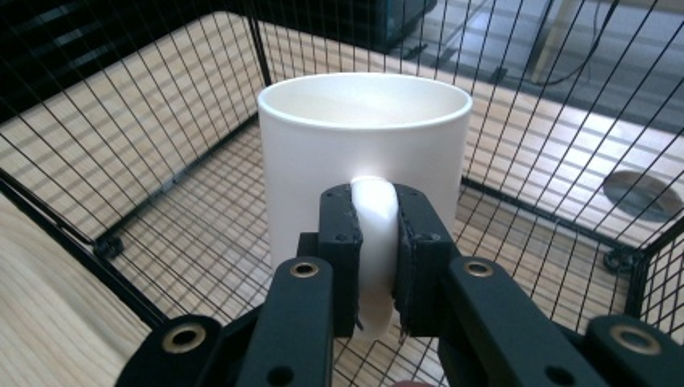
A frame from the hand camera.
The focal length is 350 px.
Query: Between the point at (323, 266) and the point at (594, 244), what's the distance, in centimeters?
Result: 23.8 cm
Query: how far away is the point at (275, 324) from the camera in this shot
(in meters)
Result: 0.053 m
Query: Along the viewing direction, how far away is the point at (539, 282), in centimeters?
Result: 21.7 cm
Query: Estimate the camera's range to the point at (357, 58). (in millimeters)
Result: 412 mm
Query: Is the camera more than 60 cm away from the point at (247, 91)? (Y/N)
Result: N
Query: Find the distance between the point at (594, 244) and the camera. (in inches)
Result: 9.1 in
